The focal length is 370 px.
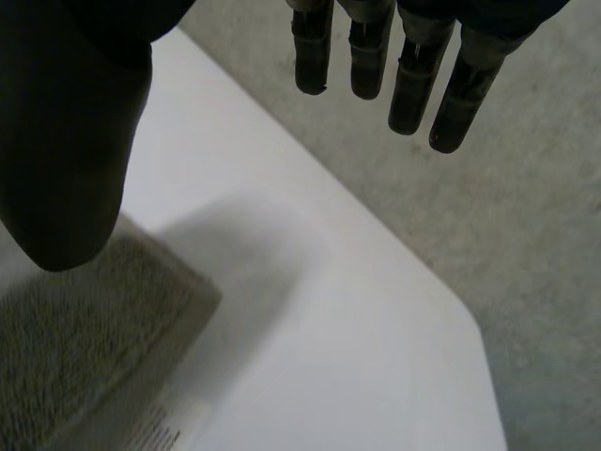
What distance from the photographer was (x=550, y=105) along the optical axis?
0.465 meters

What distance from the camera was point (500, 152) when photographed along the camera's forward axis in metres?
0.504

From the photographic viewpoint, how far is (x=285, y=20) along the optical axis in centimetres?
53.5

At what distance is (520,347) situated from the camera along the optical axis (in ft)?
1.961

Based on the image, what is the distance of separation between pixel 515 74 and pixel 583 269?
0.292m

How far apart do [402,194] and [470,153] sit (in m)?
0.110

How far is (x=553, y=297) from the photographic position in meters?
0.551

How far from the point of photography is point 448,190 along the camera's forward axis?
1.791 ft

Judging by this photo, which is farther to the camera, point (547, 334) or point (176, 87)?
point (547, 334)

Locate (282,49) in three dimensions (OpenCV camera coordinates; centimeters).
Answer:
(-2.3, -25.9, 55.2)

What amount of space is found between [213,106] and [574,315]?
594 mm

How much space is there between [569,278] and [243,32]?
0.606 metres

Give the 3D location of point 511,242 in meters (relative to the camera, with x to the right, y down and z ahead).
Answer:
(0.316, 0.030, 0.543)

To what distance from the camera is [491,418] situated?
38.7 centimetres

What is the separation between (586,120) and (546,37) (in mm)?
116

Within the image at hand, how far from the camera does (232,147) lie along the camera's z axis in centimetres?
39.5

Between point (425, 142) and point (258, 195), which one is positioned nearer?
point (258, 195)

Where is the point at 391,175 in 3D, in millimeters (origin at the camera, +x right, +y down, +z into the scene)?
(144, -72, 566)

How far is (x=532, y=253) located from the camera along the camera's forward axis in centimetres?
53.7

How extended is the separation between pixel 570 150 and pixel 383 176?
242 millimetres
